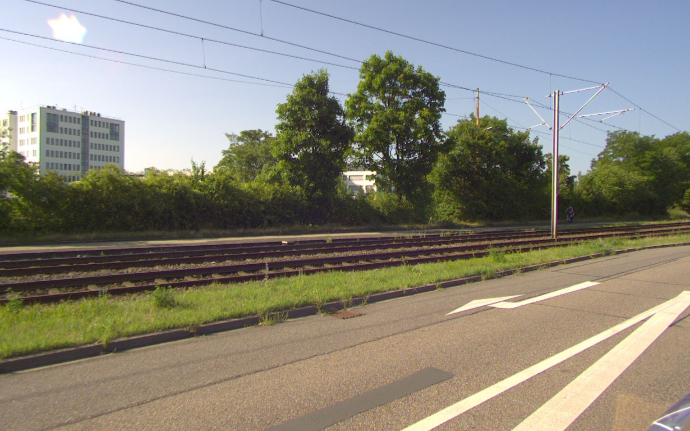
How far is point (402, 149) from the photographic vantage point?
32.1 meters

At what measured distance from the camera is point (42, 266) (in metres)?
10.9

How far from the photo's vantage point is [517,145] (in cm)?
4113

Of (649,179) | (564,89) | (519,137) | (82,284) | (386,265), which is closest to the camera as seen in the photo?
(82,284)

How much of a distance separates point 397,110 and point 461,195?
1087 centimetres

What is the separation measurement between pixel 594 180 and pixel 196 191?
47.9 metres

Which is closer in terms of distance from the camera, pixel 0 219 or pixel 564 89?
pixel 0 219

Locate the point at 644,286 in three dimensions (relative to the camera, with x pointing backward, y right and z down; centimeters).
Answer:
(-905, 566, 129)

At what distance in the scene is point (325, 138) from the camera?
1004 inches

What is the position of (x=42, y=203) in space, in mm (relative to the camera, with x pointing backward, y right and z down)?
(-17666, -12590, -491)

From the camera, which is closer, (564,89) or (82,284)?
(82,284)

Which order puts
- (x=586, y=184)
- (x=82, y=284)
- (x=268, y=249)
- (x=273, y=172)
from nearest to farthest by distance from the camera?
(x=82, y=284) < (x=268, y=249) < (x=273, y=172) < (x=586, y=184)

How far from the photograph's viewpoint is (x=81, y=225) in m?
18.7

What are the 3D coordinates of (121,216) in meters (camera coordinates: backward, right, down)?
(-19.35, -10.02, 0.03)

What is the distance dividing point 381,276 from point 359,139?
2134 centimetres

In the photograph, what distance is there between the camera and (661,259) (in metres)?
13.8

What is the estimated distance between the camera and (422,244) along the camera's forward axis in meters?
18.5

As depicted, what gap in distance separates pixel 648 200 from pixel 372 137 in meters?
51.9

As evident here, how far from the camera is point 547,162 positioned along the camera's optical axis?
43160mm

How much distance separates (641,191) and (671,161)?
8501 mm

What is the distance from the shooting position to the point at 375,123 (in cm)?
2902

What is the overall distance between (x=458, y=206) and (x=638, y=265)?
24.1 meters

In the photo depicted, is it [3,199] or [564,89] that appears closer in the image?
[3,199]
